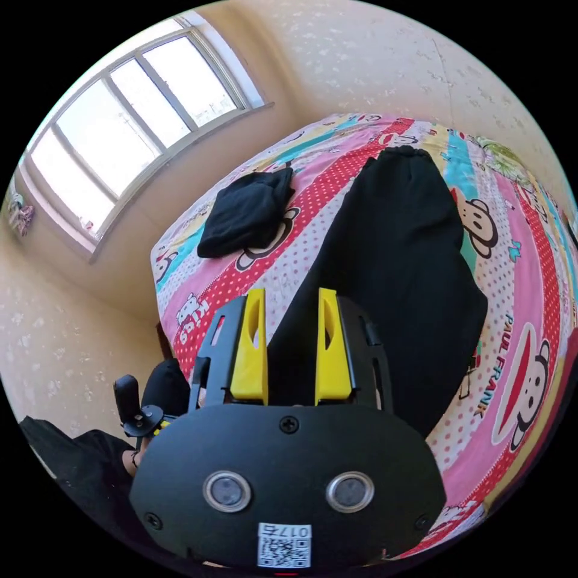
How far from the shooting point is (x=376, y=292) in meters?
0.19

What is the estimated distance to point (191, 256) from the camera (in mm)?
410

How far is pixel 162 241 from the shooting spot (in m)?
0.57

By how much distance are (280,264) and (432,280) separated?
0.739ft

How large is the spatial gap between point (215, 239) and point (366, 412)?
1.276 feet

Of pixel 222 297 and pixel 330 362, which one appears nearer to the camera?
pixel 330 362

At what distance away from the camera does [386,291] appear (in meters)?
0.18

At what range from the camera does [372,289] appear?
0.19 m

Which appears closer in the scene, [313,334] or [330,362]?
[330,362]

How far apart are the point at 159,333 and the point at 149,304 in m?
0.27

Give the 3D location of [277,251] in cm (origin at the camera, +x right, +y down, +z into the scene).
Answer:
(-2.1, -7.9, 29.8)

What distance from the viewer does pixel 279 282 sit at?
26.1cm

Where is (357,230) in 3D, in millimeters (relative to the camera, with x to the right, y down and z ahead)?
(100, -93, 223)

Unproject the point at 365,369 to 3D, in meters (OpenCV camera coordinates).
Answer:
(0.034, 0.033, 0.066)

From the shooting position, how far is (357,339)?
0.259 ft

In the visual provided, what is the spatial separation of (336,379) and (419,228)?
25.0 centimetres

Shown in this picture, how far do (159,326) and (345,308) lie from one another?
1.71 m

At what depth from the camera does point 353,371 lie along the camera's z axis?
6.5 cm

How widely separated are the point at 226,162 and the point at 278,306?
47.95 inches

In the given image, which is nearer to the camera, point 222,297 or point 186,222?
point 222,297

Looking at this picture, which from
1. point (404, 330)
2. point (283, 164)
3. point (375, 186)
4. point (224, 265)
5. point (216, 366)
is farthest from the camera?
point (283, 164)

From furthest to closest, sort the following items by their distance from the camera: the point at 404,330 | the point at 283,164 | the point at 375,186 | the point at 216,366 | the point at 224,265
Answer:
1. the point at 283,164
2. the point at 224,265
3. the point at 375,186
4. the point at 404,330
5. the point at 216,366

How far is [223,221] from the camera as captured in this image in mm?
364
